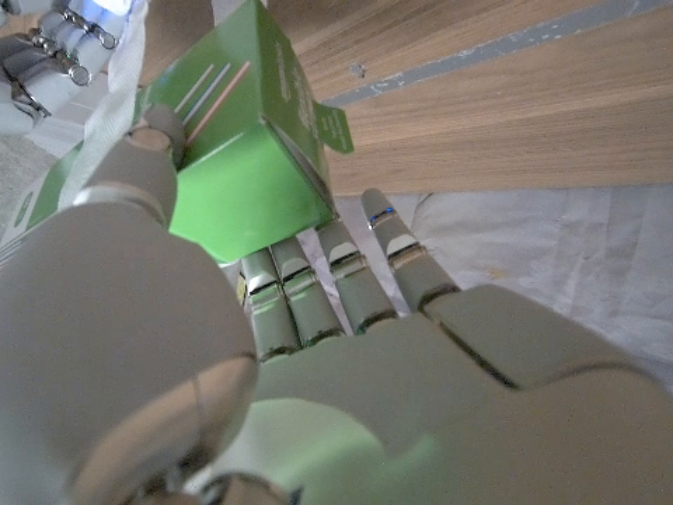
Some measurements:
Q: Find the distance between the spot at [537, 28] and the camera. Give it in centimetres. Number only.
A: 25.2
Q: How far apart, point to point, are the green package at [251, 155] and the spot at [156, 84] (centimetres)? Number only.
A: 8.2
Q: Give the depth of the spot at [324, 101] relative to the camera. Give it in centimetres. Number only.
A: 36.9
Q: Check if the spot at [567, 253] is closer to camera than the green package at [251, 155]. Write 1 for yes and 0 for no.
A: 0
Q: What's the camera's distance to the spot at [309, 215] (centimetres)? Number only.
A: 12.9
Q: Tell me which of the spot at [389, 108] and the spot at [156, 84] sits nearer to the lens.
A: spot at [156, 84]
